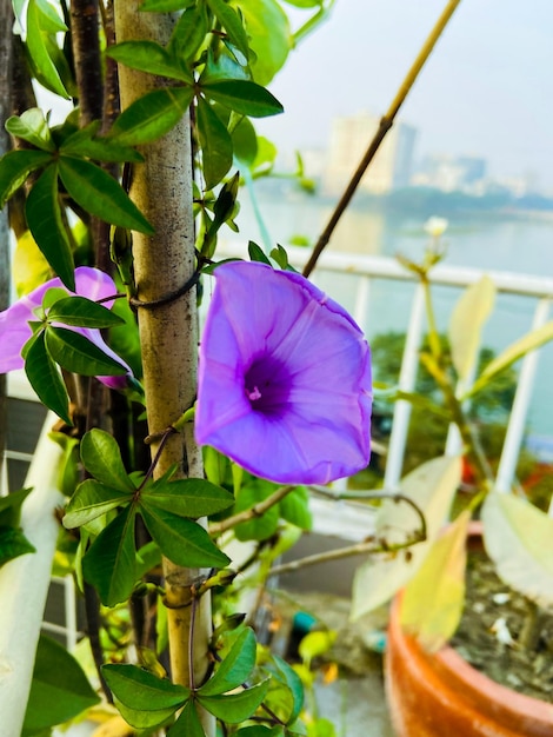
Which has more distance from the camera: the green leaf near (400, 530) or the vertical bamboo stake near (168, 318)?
green leaf
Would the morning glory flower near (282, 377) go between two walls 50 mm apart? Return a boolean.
False
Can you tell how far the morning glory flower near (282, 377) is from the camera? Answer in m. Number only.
0.351
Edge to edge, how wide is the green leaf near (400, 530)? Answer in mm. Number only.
48
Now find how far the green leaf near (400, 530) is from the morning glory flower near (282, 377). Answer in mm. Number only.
465
